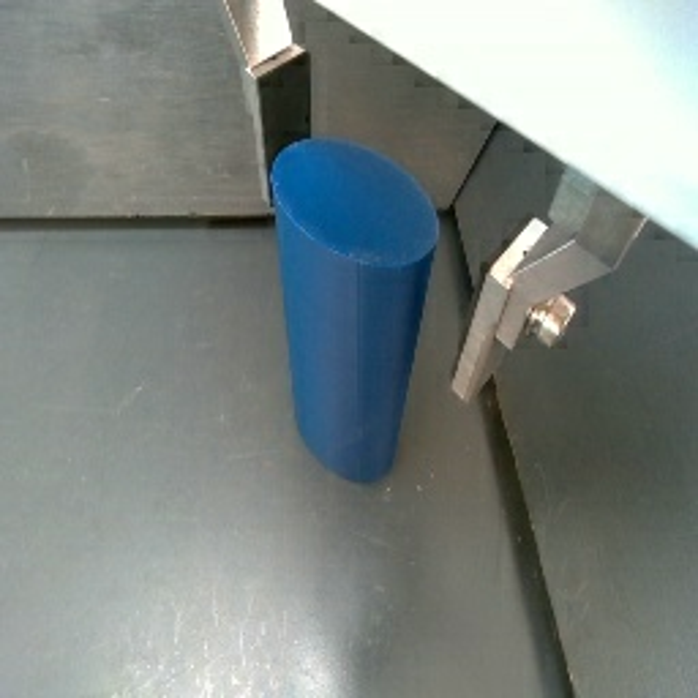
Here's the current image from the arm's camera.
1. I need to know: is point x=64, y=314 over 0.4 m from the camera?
no
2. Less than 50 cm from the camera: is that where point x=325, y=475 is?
yes
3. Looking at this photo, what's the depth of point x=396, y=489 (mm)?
188 mm
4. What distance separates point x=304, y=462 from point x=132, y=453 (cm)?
7.9 cm
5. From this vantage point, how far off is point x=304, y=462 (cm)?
19.3 cm
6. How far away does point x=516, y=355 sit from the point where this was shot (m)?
0.198 m
